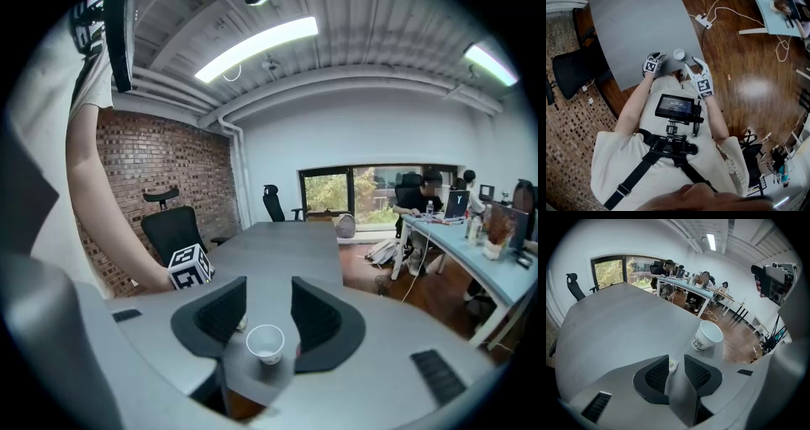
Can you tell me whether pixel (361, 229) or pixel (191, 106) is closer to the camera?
Pixel (191, 106).

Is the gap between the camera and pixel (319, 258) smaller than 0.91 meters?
Yes.

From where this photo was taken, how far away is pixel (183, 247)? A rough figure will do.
1.0 meters.

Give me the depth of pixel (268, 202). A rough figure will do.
1.7 meters.

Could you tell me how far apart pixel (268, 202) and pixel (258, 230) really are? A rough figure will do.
0.7 meters.

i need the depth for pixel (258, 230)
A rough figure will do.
1.1 meters.

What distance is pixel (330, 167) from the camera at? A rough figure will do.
2.0 meters.

